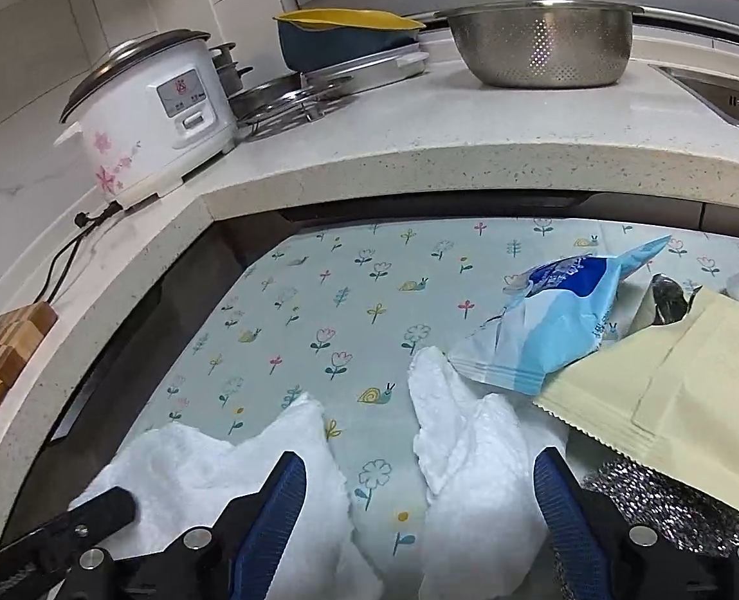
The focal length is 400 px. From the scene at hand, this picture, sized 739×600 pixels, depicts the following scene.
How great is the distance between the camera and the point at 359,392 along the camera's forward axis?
0.745ft

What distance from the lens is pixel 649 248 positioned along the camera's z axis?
170 mm

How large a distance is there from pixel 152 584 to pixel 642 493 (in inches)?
5.69

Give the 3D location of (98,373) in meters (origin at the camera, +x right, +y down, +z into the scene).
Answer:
(-0.259, 0.057, 0.309)

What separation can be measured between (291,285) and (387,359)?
144 millimetres

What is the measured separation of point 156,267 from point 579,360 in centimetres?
39.0

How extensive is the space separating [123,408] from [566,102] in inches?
21.35

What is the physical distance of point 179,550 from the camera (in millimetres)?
66

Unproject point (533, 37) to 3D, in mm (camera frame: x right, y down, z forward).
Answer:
(167, -304, 350)

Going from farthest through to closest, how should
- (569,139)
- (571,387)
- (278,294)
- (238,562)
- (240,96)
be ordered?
(240,96) > (278,294) > (569,139) > (571,387) > (238,562)

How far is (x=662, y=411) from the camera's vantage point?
10.8 centimetres

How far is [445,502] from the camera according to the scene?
13.1cm

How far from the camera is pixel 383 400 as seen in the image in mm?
216

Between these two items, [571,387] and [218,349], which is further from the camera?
[218,349]

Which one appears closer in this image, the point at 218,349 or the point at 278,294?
the point at 218,349

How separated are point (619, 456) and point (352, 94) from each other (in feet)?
2.200

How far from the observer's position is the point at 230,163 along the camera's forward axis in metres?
0.498

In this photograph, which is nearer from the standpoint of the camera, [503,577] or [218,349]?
[503,577]

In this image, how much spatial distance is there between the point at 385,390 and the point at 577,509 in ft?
0.503

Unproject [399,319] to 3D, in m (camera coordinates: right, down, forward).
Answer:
(0.020, 0.013, 0.265)

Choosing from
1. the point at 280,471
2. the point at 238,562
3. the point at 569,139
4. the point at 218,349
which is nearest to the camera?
the point at 238,562

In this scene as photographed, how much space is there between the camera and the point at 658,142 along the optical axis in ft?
0.753

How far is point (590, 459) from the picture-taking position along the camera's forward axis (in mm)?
145
